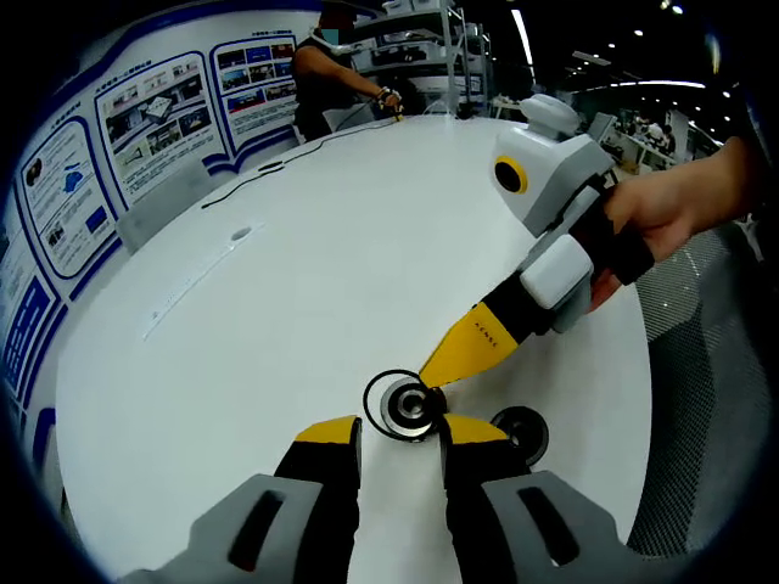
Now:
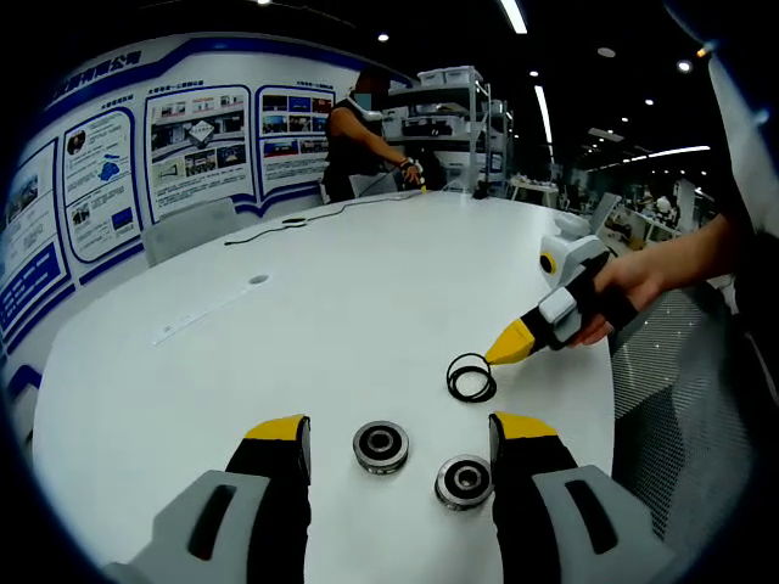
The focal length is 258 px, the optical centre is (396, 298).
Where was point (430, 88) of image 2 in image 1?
[397, 16]
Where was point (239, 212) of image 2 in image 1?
[212, 174]
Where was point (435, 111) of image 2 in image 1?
[405, 38]
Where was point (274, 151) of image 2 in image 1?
[239, 105]
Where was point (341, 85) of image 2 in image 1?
[301, 28]
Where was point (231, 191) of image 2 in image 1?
[201, 155]
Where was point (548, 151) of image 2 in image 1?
[529, 72]
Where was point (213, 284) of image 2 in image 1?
[194, 252]
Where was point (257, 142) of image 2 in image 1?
[219, 101]
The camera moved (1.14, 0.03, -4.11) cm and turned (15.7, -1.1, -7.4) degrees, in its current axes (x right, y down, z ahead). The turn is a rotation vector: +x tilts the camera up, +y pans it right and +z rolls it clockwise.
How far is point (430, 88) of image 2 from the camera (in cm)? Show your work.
In image 1: (397, 16)
Lens distortion: too large to triangulate
Depth by eye ≈ 183.0 cm
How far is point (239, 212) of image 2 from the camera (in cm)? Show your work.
In image 1: (212, 174)
Lens distortion: too large to triangulate
Depth by eye ≈ 182.8 cm
